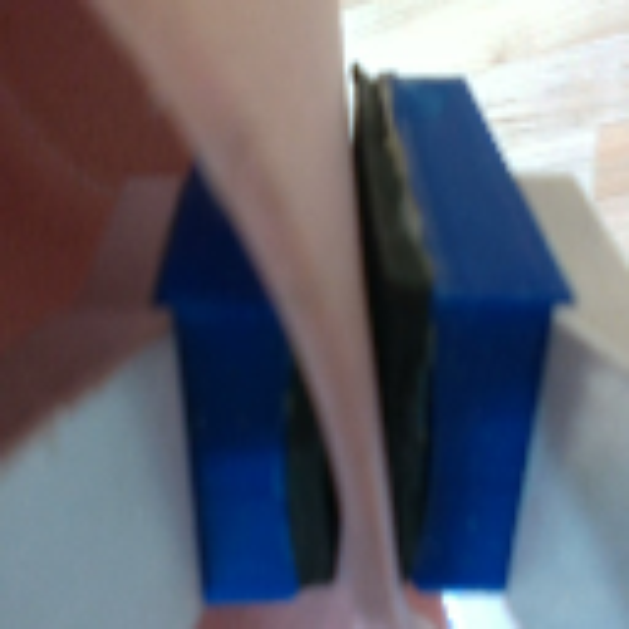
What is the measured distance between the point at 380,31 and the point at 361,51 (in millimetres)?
12

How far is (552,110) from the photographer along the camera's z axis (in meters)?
0.329

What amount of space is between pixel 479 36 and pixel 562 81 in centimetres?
5.0

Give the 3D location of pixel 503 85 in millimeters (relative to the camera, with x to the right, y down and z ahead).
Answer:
(99, -90, 323)

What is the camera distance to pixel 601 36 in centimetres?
31.3

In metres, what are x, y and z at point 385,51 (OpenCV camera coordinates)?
(0.036, -0.100, 0.312)

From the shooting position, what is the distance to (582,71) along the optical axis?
32.0 cm

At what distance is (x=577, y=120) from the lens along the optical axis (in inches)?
13.05

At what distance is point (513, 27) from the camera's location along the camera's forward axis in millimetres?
310

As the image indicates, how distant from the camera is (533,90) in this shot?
1.064ft

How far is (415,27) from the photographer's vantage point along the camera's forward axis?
1.007 ft

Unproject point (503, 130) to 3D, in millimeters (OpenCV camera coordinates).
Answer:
(103, -75, 333)

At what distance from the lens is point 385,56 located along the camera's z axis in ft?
1.029

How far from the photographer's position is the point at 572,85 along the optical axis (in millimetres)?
324

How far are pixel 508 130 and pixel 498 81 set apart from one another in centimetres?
2.2
